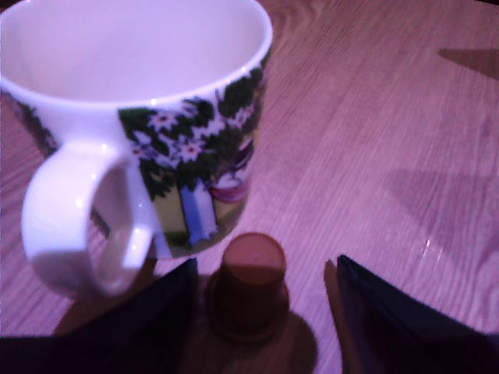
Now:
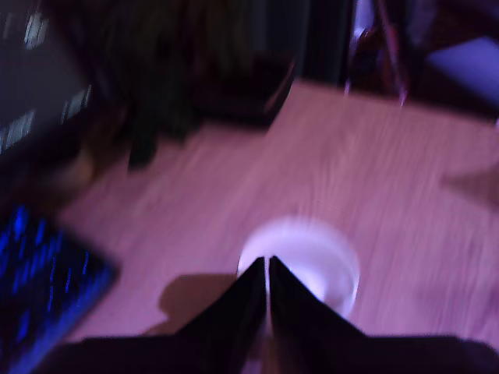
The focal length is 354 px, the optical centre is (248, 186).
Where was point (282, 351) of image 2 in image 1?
on the gripper
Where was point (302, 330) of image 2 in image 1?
on the gripper
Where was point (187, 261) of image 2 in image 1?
out of view
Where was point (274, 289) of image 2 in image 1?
on the gripper
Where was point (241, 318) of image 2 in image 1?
on the gripper
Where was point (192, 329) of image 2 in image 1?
on the gripper
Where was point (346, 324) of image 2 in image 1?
on the gripper
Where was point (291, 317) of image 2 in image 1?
on the gripper
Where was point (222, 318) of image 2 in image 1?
on the gripper
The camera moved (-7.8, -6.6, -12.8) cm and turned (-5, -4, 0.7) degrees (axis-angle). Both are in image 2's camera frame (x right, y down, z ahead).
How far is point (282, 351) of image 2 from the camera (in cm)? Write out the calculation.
Same point in image 1: it moves with the camera, so can't triangulate
Estimated depth ~ 9.9 cm
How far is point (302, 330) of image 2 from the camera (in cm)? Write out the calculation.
Same point in image 1: it moves with the camera, so can't triangulate
Estimated depth ~ 8.0 cm
